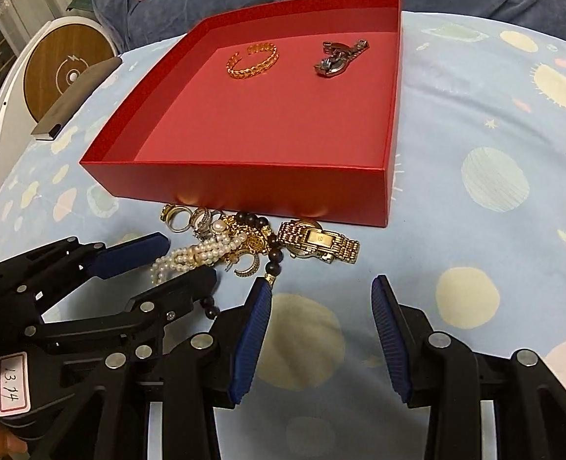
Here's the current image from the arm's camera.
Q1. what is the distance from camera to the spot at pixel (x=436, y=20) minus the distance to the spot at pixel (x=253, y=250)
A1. 74 millimetres

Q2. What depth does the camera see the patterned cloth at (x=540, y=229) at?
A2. 126 millimetres

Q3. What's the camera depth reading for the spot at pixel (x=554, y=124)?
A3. 150 millimetres

